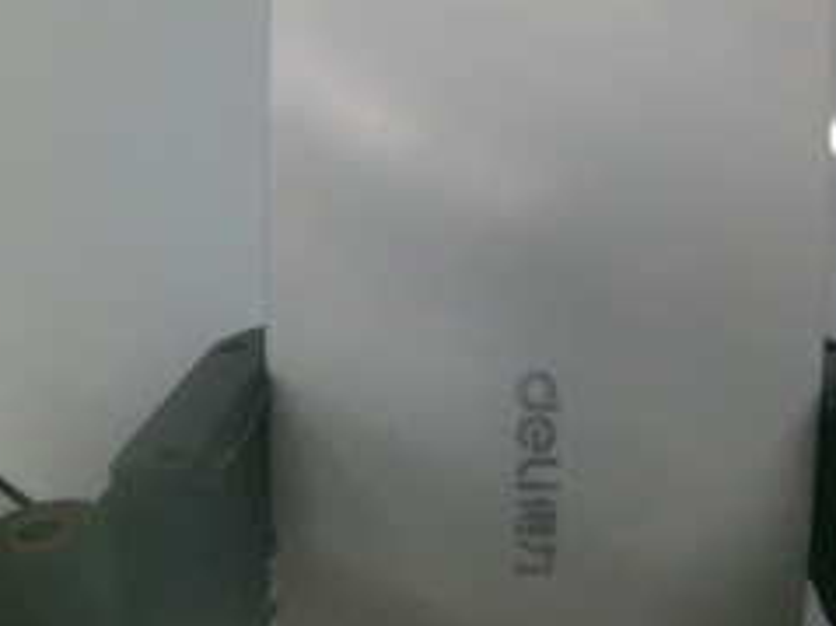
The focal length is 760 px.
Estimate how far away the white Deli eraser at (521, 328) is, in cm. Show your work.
Real size ≈ 6.0 cm
Endpoints: (271, 328), (820, 328)
Apparent size = 820 − 271 = 549 px
Distance = focal length × real size / apparent size = 760 × 6.0 / 549 = 8.3 cm
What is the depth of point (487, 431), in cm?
8.3
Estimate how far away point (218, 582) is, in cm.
7.2
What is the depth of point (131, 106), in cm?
17.3
